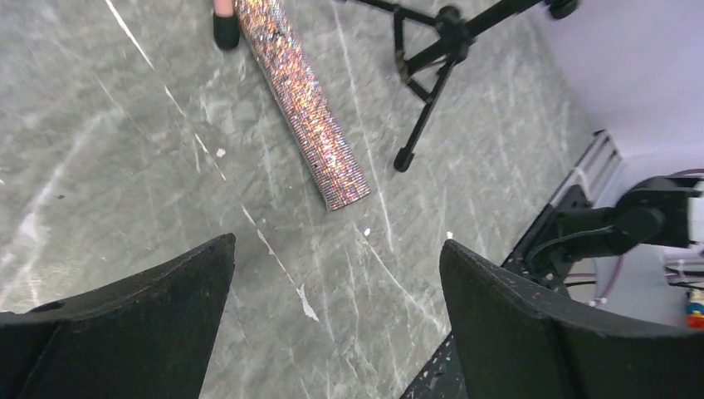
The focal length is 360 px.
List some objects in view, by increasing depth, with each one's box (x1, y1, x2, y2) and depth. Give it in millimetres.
1. glittery strip: [234, 0, 370, 211]; 285 mm
2. black tripod: [354, 0, 579, 172]; 306 mm

